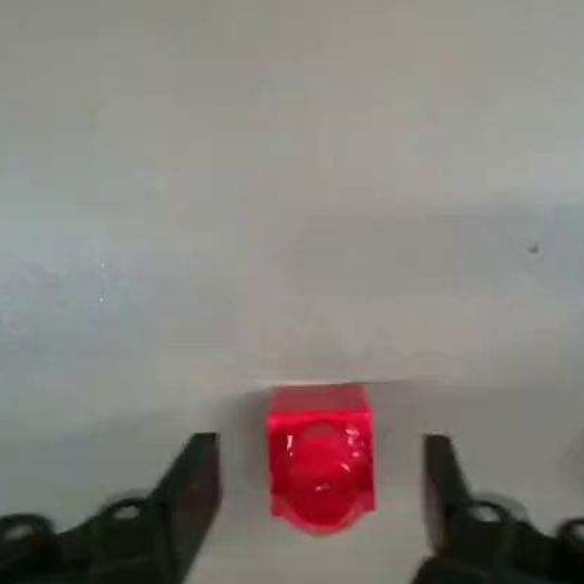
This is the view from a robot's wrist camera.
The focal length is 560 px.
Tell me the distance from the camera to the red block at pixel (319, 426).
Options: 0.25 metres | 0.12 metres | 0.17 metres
0.17 metres
